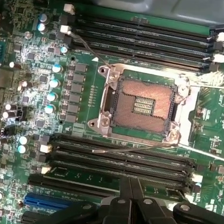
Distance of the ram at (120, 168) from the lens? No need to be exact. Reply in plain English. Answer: The depth is 8 inches.
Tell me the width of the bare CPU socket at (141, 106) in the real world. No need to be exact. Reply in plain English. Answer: Best guess: 2 inches.
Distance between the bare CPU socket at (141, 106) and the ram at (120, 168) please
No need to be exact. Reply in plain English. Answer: roughly 3 inches
